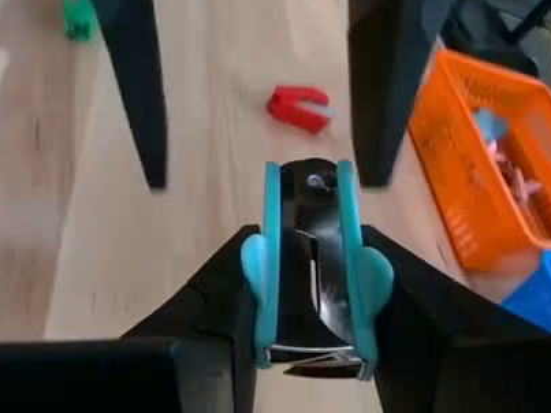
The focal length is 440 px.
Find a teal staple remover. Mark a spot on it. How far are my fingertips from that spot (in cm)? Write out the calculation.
Where the fingertips would meet: at (313, 242), depth ≈ 10.9 cm
Teal staple remover: at (320, 276), depth ≈ 8.9 cm
Ahead = object depth - fingertip depth = 8.9 - 10.9 = -2.0 cm
Right of the fingertips ≈ 0.0 cm
Down from the fingertips ≈ 0.4 cm
Distance = sqrt(ahead^2 + right^2 + down^2) = sqrt((-2.0)^2 + 0.0^2 + 0.4^2) = 2.0 cm
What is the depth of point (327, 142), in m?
0.291
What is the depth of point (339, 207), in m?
0.105
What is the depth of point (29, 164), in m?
0.201
